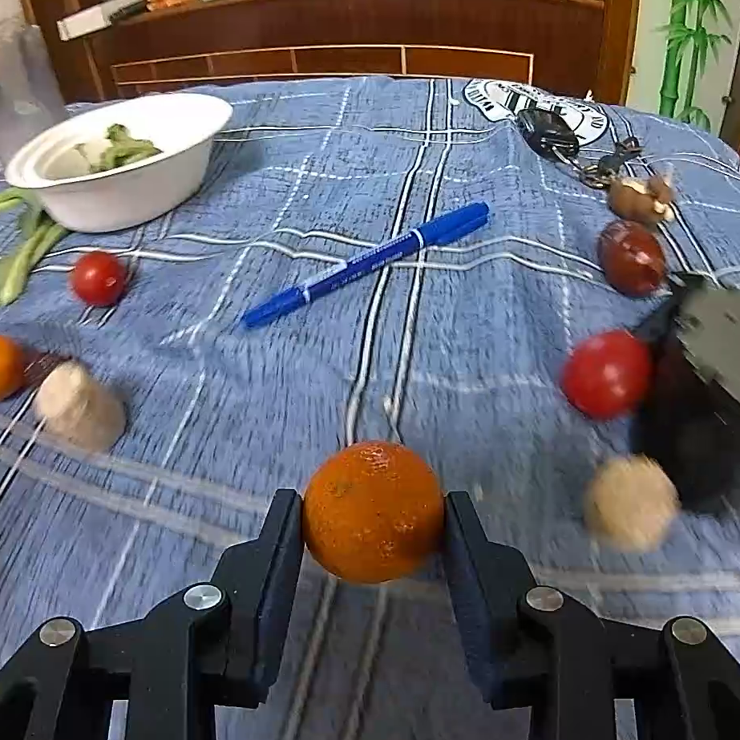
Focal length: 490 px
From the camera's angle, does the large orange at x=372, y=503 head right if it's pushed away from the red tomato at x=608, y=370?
No
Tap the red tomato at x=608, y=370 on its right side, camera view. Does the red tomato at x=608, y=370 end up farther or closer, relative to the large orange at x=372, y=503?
Closer
